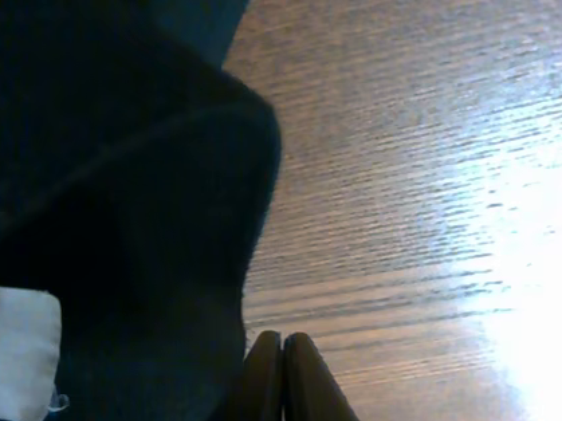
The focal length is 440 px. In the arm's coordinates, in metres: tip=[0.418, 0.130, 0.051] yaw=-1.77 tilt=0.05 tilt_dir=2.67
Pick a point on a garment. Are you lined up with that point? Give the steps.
Garment: at (69, 149)
Spot straight below the gripper: (284, 218)
Error right in the picture: about -0.037 m
Error up in the picture: about 0.048 m
Picture right, in the arm's axes = (cos(yaw), sin(yaw)) = (cos(-1.77), sin(-1.77)) = (-0.198, -0.980)
Picture up, in the arm's axes = (-sin(yaw), cos(yaw)) = (0.980, -0.198)
Move = error right * picture right + error up * picture up = -0.037 * (-0.198, -0.980) + 0.048 * (0.980, -0.198) = (0.054, 0.027) m
New position = tip + move = (0.418, 0.130) + (0.054, 0.027) = (0.472, 0.157) m
Distance to move = sqrt(0.054^2 + 0.027^2) = 0.060 m
Lined up (within 0.02 m)? 0.060 >= 0.02, so no
